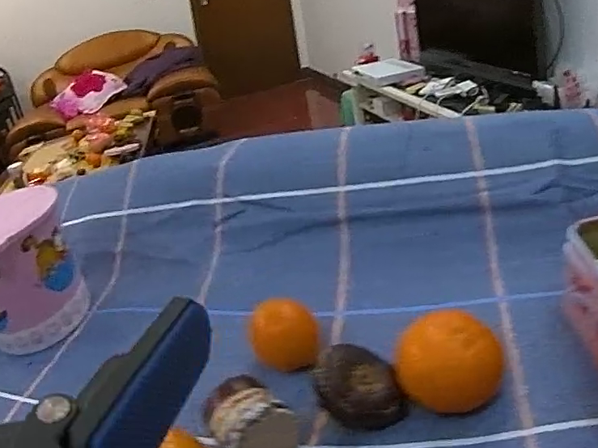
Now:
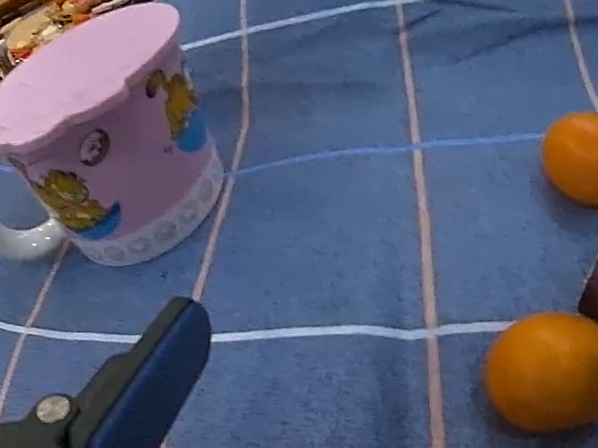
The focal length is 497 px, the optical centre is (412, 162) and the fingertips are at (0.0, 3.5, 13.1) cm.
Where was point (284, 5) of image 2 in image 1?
[152, 196]
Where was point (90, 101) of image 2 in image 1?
out of view
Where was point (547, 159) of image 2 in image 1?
[250, 330]
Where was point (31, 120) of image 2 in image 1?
out of view
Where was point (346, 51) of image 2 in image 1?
[181, 235]
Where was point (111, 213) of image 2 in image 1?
[1, 316]
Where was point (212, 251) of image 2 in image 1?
[57, 357]
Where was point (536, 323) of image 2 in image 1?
[170, 436]
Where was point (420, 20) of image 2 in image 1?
[232, 216]
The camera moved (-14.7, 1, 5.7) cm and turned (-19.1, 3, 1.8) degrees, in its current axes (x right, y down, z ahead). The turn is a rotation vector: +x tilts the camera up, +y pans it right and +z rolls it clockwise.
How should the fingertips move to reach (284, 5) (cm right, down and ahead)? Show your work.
Match in image 1: (152, 196)
Lens distortion: too large to triangulate
Depth by eye ≈ 26.6 cm
Right of the camera ≈ -7.3 cm
Down from the camera ≈ -8.9 cm
From the fingertips = (right, down, depth) - fingertips = (-7.3, -8.9, 26.6) - (0.0, 3.5, 13.1) = (-7.3, -12.4, 13.5) cm
Would closing now pinch that exact spot? no
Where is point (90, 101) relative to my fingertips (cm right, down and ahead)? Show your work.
Match in image 1: out of view, so can't triangulate
Depth by eye ≈ 14.1 cm
Right of the camera ≈ -10.9 cm
Down from the camera ≈ -2.1 cm
From the fingertips = (right, down, depth) - fingertips = (-10.9, -2.1, 14.1) - (0.0, 3.5, 13.1) = (-10.9, -5.6, 1.0) cm
Would closing now pinch that exact spot? no
